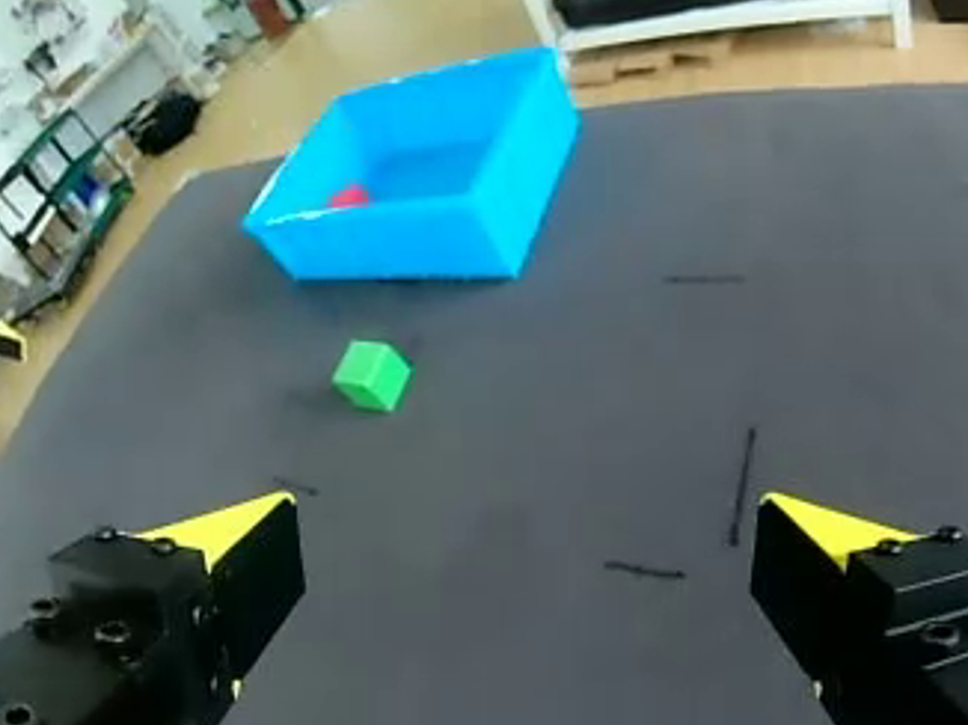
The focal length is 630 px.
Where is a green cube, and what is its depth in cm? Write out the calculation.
Location: (372, 375)
Edge pixels: (339, 359), (405, 393)
Apparent size = sqrt((405 - 339)**2 + (393 - 359)**2) = 74 px
Actual size ~ 4.6 cm
Distance = focal length * actual size / apparent size = 630 * 4.6 / 74 = 39.2 cm
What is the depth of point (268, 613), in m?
0.088
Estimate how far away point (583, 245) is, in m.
0.403
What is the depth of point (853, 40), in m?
1.605
